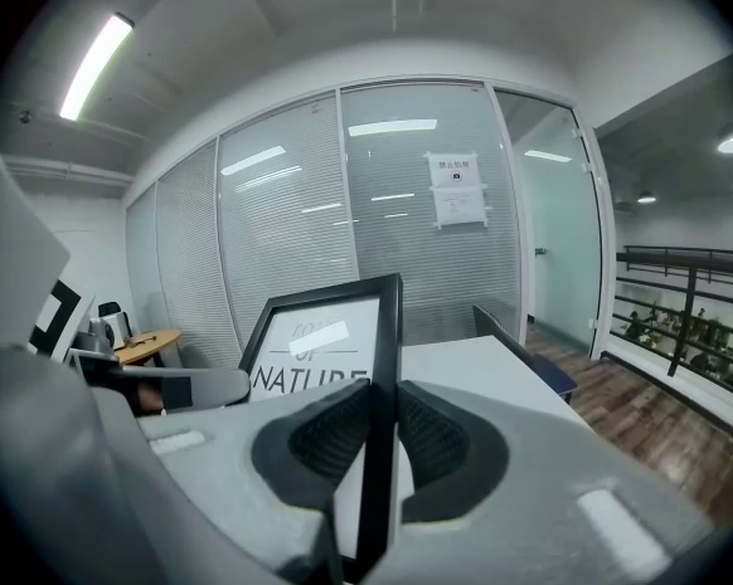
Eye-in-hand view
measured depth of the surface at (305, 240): 49 in
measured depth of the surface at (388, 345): 5 in
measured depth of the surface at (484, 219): 42 in
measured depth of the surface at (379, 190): 44 in
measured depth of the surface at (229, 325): 58 in
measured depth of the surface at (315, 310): 6 in
